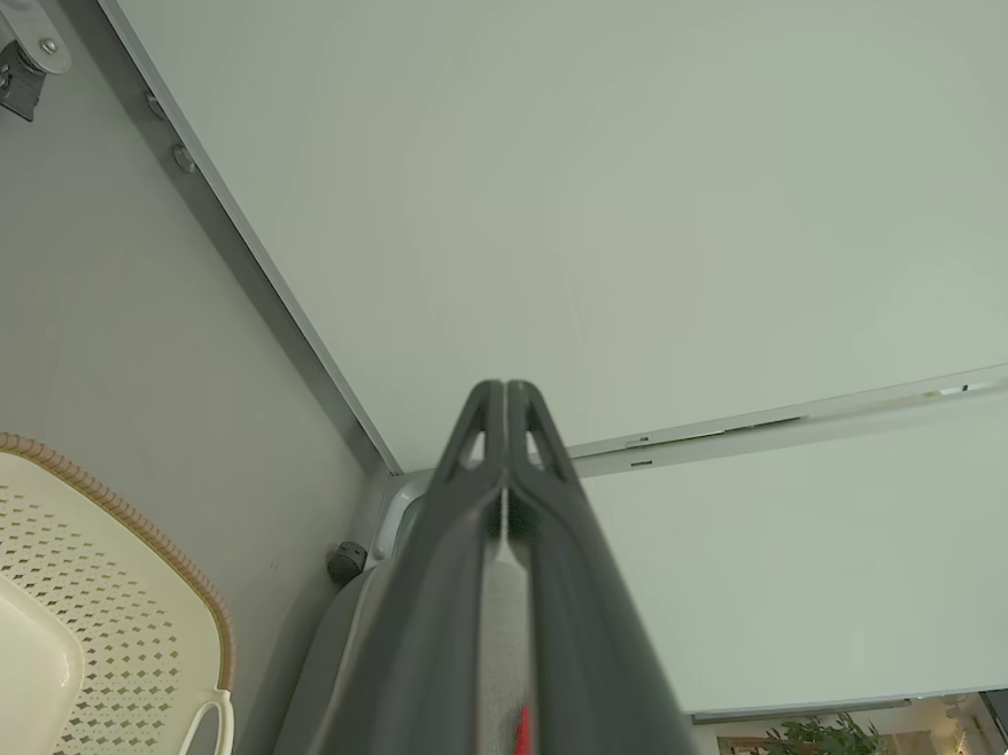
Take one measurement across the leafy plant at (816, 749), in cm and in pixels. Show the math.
Real size ≈ 84.2 cm
Opposite edges: (766, 754), (882, 744)
Apparent size = sqrt((882 - 766)^2 + (754 - 744)^2) = 116 px
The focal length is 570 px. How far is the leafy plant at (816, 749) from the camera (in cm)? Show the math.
Depth = focal length * real size / apparent size = 570 * 84.2 / 116 = 413.7 cm
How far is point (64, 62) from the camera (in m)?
0.507
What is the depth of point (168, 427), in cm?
62.7
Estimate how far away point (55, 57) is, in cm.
50.0
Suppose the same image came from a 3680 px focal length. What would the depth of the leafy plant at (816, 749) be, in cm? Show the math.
Depth = focal length * real size / apparent size = 3680 * 84.2 / 116 = 2671.2 cm
